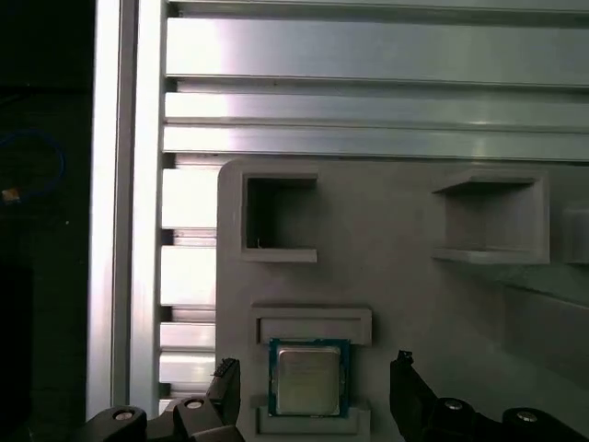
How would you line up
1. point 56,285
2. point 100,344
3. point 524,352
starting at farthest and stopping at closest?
point 56,285, point 100,344, point 524,352

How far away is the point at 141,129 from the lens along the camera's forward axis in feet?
0.626

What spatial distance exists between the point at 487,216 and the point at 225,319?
0.455ft

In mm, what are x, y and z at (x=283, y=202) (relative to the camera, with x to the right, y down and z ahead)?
(-5, -12, 184)

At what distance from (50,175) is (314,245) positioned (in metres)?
1.129

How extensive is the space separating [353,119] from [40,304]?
3.833ft

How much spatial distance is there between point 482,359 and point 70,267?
1.131m

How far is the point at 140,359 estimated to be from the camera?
7.49 inches

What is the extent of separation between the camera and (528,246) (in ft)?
0.491

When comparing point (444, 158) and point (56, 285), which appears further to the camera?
point (56, 285)

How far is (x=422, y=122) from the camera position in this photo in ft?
0.631

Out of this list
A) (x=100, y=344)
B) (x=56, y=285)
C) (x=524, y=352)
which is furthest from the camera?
(x=56, y=285)

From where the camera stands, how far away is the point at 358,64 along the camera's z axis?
0.191 m

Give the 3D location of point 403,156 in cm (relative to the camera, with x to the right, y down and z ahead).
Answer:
(5.8, -3.7, 19.1)

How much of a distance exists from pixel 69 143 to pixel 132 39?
1032 mm

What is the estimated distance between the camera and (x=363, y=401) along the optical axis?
0.180m

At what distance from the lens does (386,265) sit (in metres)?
0.184

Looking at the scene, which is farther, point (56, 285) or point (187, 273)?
point (56, 285)

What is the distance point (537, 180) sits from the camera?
0.146m

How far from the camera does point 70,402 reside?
3.398 ft

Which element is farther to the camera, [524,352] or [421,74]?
[421,74]

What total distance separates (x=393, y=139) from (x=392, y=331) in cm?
9.9

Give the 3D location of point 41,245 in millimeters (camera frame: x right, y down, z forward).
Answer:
(-725, 56, 1040)
